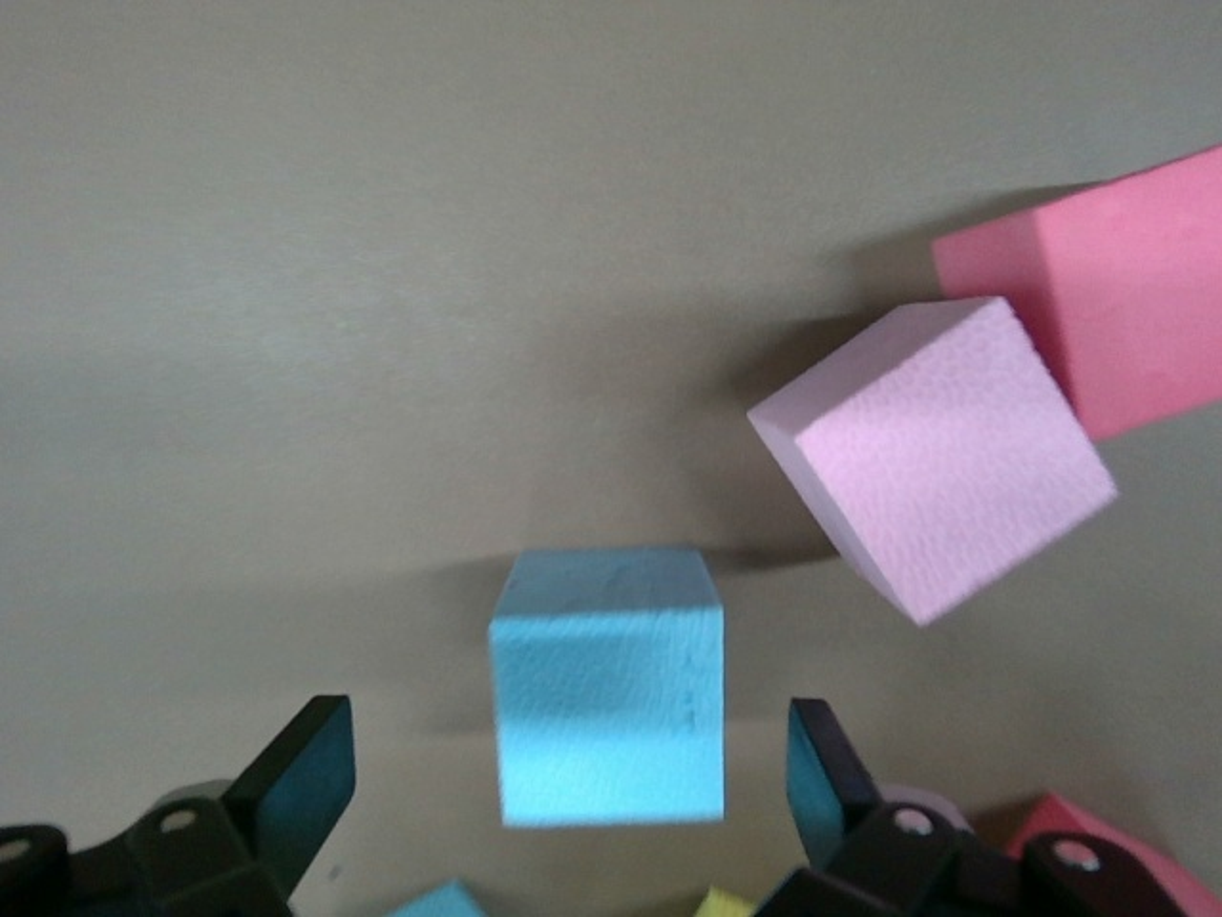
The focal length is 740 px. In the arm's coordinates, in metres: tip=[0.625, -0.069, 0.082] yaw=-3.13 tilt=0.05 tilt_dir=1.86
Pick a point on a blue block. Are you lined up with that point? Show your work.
Blue block: at (604, 639)
Going straight down, the gripper lands at: (574, 705)
Offset right in the image: about 0.007 m
Offset up in the image: about 0.017 m
Image right, in the arm's axes = (cos(yaw), sin(yaw)) = (cos(-3.13), sin(-3.13)) = (-1.000, -0.012)
Image up, in the arm's axes = (-sin(yaw), cos(yaw)) = (0.012, -1.000)
Move = offset right * image right + offset up * image up = 0.007 * (-1.000, -0.012) + 0.017 * (0.012, -1.000) = (-0.007, -0.017) m
New position = tip + move = (0.625, -0.069) + (-0.007, -0.017) = (0.618, -0.086) m
Distance to move = sqrt((-0.007)^2 + (-0.017)^2) = 0.018 m
Lined up (within 0.02 m)? 0.018 < 0.02, so yes
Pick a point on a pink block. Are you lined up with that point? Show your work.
Pink block: at (1110, 272)
Going straight down, the gripper lands at: (574, 705)
Offset right in the image: about 0.130 m
Offset up in the image: about 0.104 m
Image right, in the arm's axes = (cos(yaw), sin(yaw)) = (cos(-3.13), sin(-3.13)) = (-1.000, -0.012)
Image up, in the arm's axes = (-sin(yaw), cos(yaw)) = (0.012, -1.000)
Move = offset right * image right + offset up * image up = 0.130 * (-1.000, -0.012) + 0.104 * (0.012, -1.000) = (-0.129, -0.106) m
New position = tip + move = (0.625, -0.069) + (-0.129, -0.106) = (0.496, -0.175) m
Distance to move = sqrt((-0.129)^2 + (-0.106)^2) = 0.167 m
Lined up (within 0.02 m)? 0.167 >= 0.02, so no
